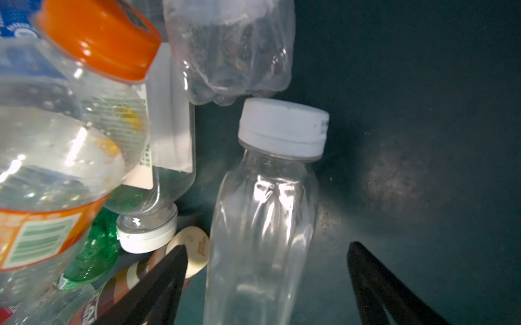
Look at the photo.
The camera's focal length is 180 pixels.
Interpolating halfway from the orange cap @ (102, 31) toward the white cap @ (283, 127), is the new point to the left or right of where you started? Format: JSON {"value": "right"}
If the arm must stay on the far side of the orange cap @ (102, 31) from the white cap @ (283, 127), which side of the orange cap @ (102, 31) should it be on, right or left? Format: JSON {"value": "left"}
